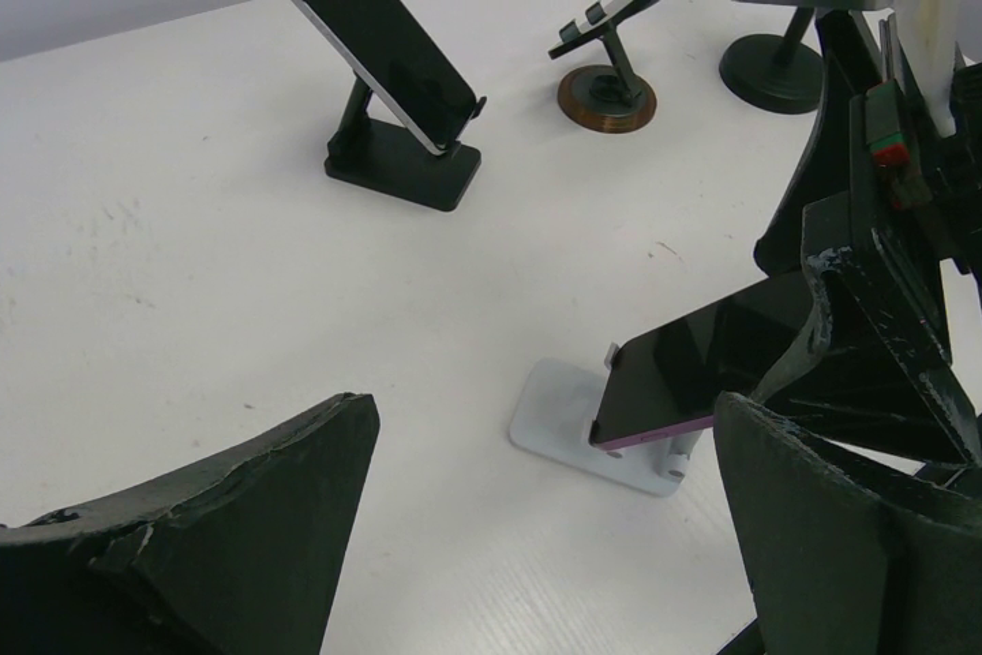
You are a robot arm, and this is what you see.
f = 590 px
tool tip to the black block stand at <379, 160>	39.6 cm
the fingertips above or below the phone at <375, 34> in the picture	below
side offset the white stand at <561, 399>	right 1.1 cm
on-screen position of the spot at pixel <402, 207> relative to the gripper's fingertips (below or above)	above
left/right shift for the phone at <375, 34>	left 11.2 cm
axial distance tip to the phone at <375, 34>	31.3 cm
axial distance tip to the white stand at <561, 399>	13.7 cm
